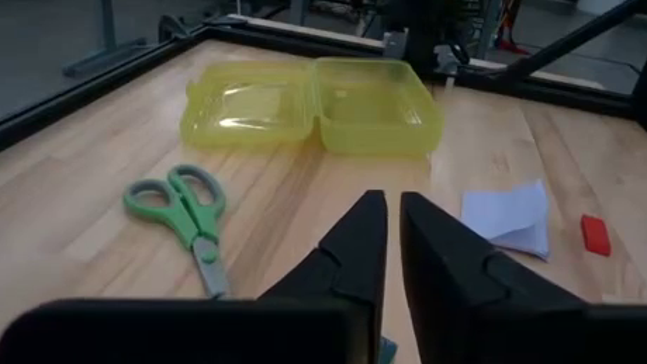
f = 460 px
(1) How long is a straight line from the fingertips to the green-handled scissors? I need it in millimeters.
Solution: approximately 303 millimetres
